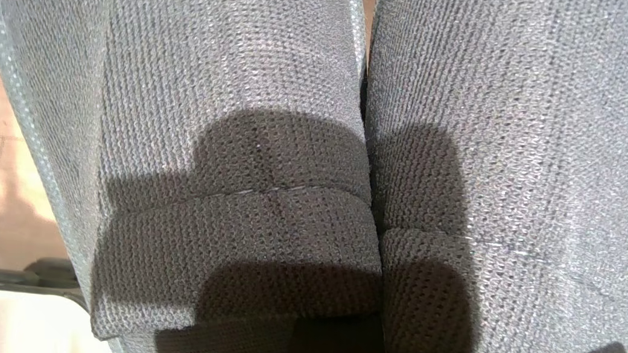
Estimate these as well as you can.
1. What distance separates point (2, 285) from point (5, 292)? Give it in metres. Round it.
Around 0.01 m, point to point.
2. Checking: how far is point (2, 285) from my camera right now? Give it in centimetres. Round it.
Its depth is about 35 cm.
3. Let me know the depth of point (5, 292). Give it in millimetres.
342 mm.
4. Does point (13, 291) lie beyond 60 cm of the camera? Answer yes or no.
no
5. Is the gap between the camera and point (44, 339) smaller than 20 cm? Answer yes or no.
no
